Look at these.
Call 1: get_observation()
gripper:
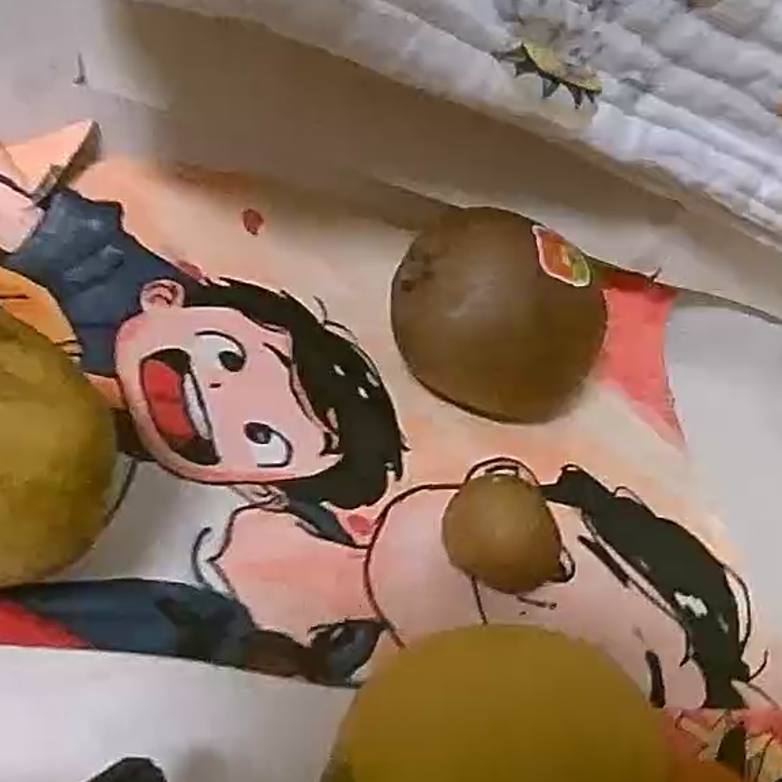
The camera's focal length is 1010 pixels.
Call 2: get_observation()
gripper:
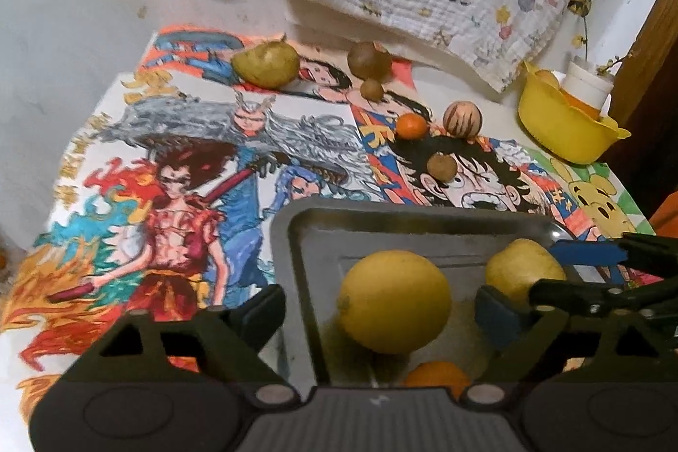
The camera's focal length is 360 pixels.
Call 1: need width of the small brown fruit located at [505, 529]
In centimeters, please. 3cm or so.
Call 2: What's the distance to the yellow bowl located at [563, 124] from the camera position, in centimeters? About 49cm from the camera.
